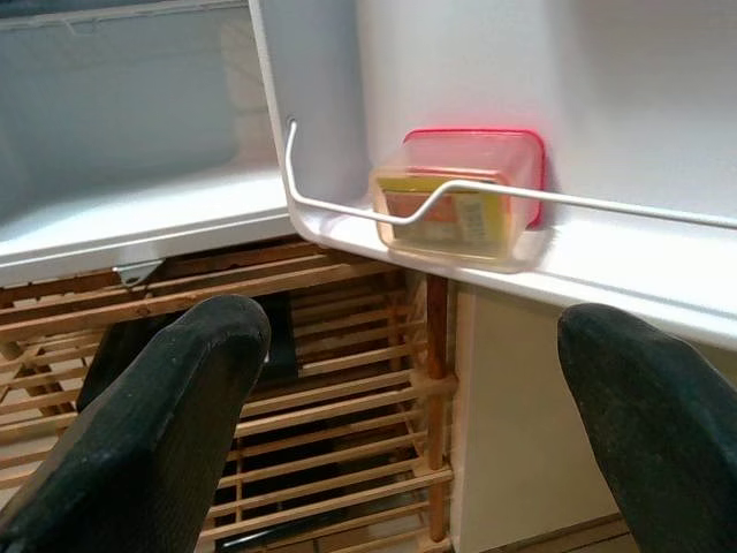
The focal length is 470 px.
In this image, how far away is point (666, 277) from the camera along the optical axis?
0.226 m

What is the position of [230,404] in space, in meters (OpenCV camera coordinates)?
(-0.026, 0.023, 0.085)

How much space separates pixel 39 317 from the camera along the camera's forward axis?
40.8 centimetres

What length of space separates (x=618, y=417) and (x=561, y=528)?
0.859 metres

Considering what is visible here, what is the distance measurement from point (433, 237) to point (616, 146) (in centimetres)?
10.4

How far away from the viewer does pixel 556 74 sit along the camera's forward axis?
0.793ft

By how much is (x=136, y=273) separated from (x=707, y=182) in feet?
1.427

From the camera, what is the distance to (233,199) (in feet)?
1.565

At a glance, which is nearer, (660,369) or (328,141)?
(660,369)

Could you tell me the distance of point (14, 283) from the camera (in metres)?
0.427

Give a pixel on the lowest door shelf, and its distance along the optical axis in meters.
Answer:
[599,271], 0.240 meters

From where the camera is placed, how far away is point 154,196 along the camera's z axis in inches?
20.03

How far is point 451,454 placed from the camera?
675 millimetres

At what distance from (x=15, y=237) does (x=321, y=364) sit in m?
0.348

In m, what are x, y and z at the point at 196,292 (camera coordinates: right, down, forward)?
(-0.154, 0.011, 0.407)

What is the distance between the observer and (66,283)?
447 millimetres

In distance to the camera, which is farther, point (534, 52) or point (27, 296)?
point (27, 296)

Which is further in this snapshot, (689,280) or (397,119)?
(397,119)
